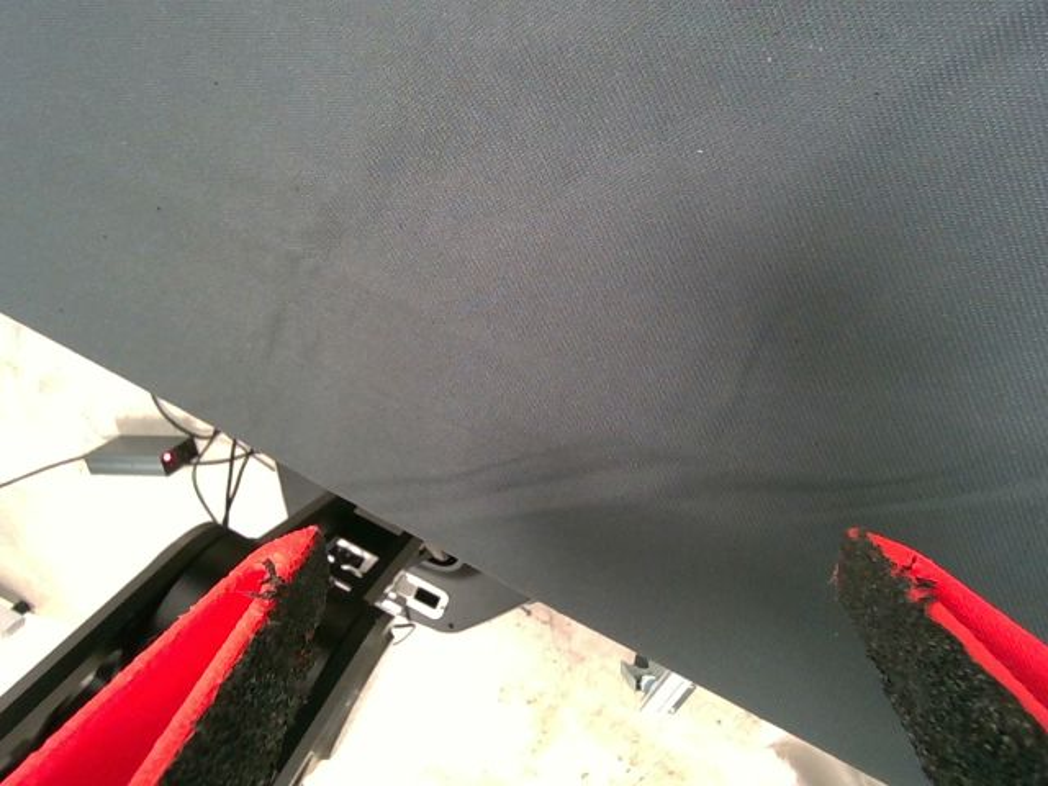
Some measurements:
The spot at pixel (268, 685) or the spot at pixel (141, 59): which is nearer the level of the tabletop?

the spot at pixel (141, 59)

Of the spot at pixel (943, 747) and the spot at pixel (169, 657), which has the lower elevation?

the spot at pixel (943, 747)

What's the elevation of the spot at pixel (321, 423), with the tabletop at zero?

approx. 0.0cm

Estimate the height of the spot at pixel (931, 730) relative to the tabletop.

approx. 8.3cm

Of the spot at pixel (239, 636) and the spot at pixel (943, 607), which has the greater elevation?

the spot at pixel (239, 636)

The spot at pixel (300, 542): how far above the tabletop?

approx. 8.2cm

